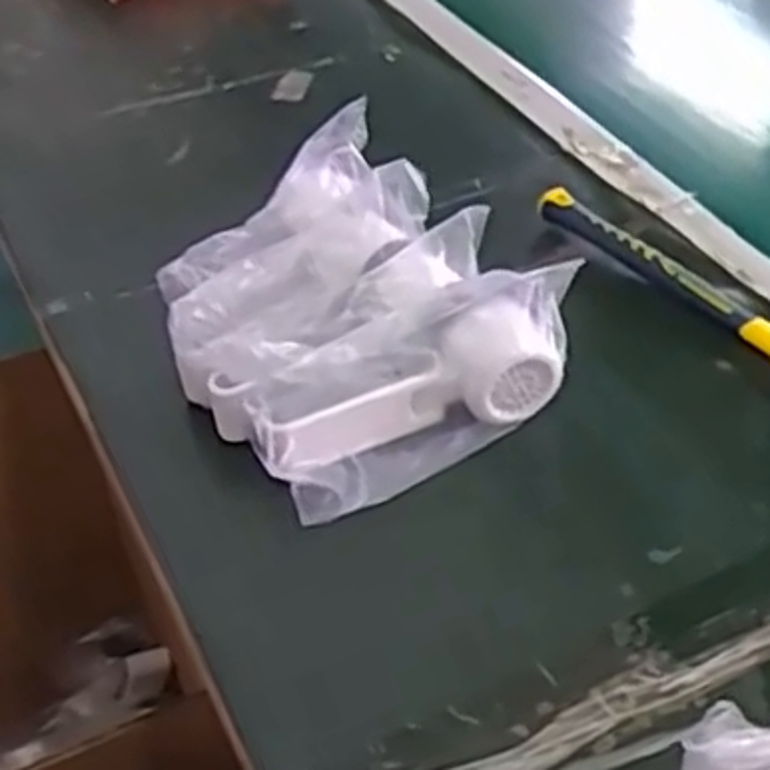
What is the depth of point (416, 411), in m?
0.60
